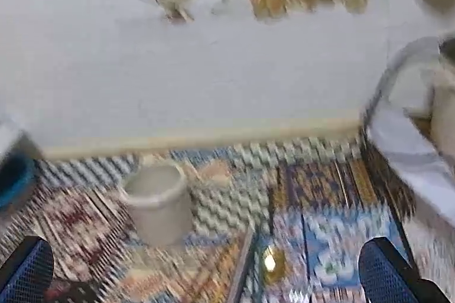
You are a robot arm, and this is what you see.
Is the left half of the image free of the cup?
no
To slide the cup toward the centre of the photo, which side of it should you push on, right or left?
left
